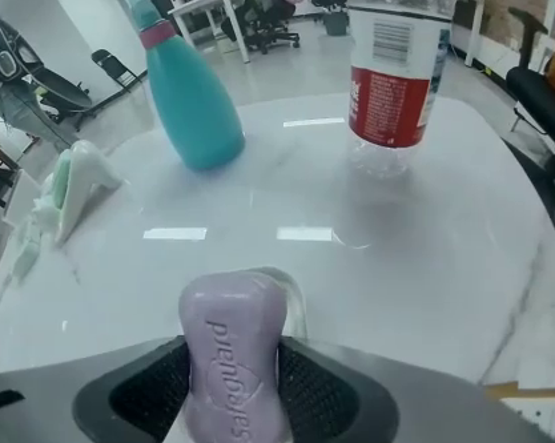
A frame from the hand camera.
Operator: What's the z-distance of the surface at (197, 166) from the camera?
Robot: Around 20.6 cm.
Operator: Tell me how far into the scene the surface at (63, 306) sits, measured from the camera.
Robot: Around 14.1 cm.
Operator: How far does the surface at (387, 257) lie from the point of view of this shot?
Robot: Around 13.9 cm.
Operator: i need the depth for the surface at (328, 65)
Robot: Around 146.2 cm.
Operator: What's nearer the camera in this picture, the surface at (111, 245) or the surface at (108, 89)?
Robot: The surface at (111, 245).
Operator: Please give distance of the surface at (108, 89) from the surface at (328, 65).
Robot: Around 364.5 cm.
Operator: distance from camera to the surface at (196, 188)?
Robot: Around 20.3 cm.
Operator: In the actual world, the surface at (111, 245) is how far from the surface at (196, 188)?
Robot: Around 12.1 cm.
